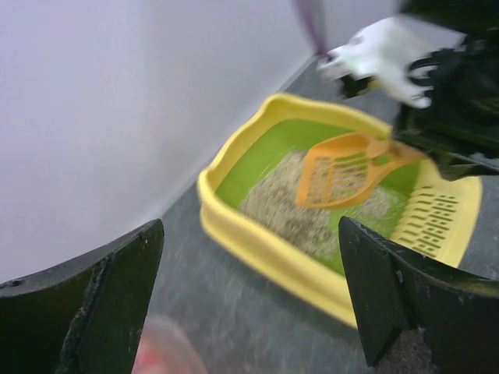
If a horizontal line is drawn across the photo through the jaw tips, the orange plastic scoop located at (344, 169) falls above it.
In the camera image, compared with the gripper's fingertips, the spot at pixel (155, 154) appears higher.
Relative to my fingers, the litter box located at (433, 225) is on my right.
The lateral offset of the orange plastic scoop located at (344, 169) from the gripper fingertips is 4.6 inches to the right.
